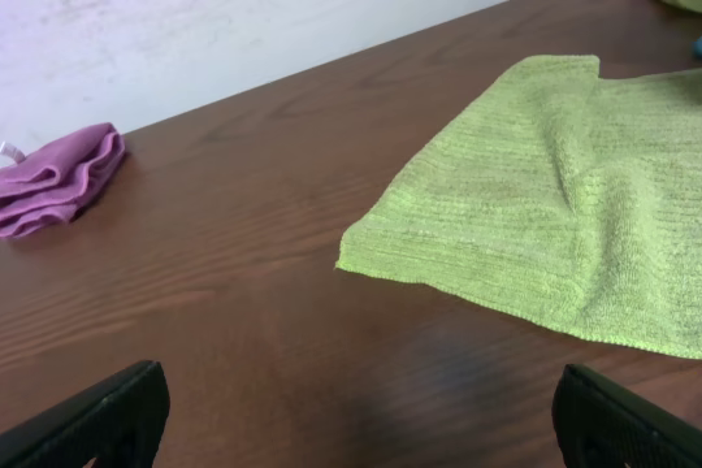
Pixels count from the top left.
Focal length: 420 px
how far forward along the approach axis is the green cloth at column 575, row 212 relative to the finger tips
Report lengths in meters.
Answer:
0.204 meters forward.
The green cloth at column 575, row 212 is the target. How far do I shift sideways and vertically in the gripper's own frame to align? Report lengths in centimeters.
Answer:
Move 15.5 centimeters to the right and 4.5 centimeters down.
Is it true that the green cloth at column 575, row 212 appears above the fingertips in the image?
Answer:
Yes.
